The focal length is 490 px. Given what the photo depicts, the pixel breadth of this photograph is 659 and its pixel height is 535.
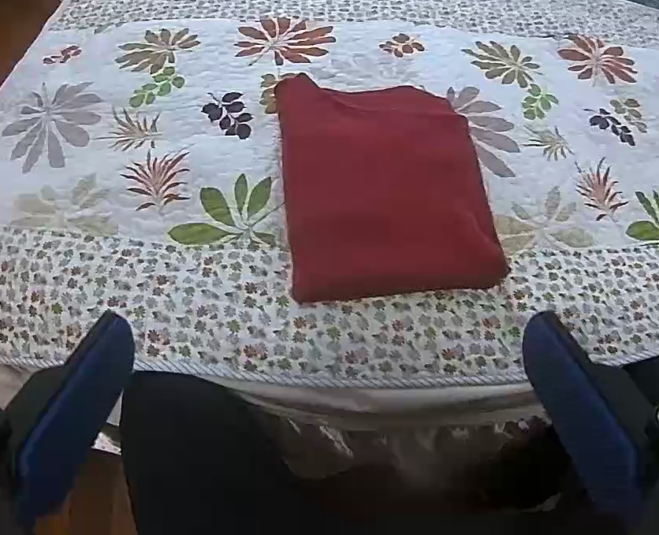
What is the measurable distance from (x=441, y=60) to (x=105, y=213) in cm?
57.1

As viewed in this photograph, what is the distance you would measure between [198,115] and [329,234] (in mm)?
263

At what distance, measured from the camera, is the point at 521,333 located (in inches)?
19.53

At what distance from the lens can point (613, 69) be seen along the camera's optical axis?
2.404 ft

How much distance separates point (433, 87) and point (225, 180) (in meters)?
0.355

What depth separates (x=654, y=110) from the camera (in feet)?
2.225

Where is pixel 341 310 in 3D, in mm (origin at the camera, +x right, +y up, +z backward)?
(12, -44, -495)

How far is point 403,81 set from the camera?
0.699 meters

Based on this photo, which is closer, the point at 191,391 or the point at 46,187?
the point at 191,391

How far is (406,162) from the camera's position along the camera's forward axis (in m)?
0.588

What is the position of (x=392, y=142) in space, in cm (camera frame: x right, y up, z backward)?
(8.1, 15.9, -60.2)

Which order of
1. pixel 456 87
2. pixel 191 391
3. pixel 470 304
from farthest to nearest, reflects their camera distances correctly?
pixel 456 87, pixel 470 304, pixel 191 391

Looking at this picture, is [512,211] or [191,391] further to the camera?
[512,211]

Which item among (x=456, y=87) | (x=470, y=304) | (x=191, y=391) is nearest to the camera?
(x=191, y=391)

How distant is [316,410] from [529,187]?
1.263 ft

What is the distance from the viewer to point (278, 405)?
0.472 m

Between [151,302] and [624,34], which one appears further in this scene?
[624,34]

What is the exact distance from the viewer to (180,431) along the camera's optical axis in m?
0.407

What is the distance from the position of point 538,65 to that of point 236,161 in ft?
1.836

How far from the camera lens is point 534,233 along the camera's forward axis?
558mm

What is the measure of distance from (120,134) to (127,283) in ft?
0.761

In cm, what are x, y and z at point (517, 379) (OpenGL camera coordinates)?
(19.1, -12.0, -46.6)

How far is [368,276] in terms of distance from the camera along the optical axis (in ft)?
1.671
